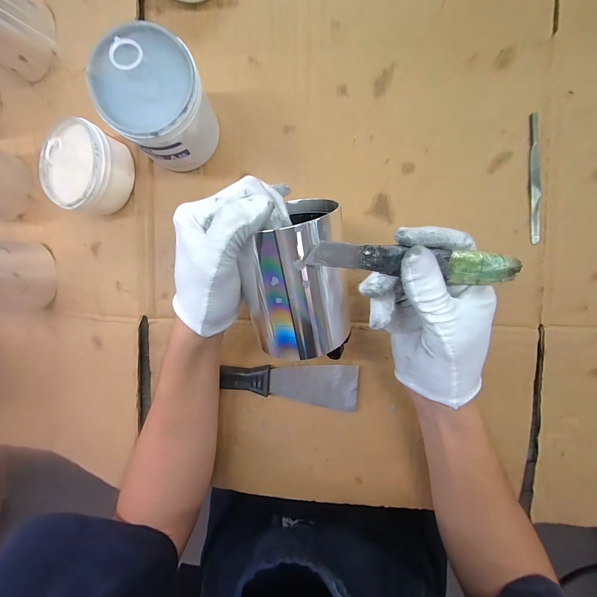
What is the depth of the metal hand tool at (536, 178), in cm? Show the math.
Opposite edges: (535, 112), (534, 245)
Physical span parallel to the image plane ≈ 12.7 cm
Apparent span = √((535 − 534)² + (245 − 112)²) = 133 px
Focal length ≈ 280 px
Depth = focal length × physical span / apparent span = 280 × 12.7 / 133 = 26.7 cm
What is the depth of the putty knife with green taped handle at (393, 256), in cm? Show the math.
Opposite edges: (305, 258), (519, 271)
Physical span parallel to the image plane ≈ 13.8 cm
Apparent span = √((519 − 305)² + (271 − 258)²) = 214 px
Depth = focal length × physical span / apparent span = 280 × 13.8 / 214 = 18.1 cm
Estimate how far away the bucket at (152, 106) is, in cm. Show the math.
Opposite edges: (123, 25), (180, 172)
Physical span parallel to the image plane ≈ 14.4 cm
Apparent span = √((180 − 123)² + (172 − 25)²) = 158 px
Depth = focal length × physical span / apparent span = 280 × 14.4 / 158 = 25.5 cm
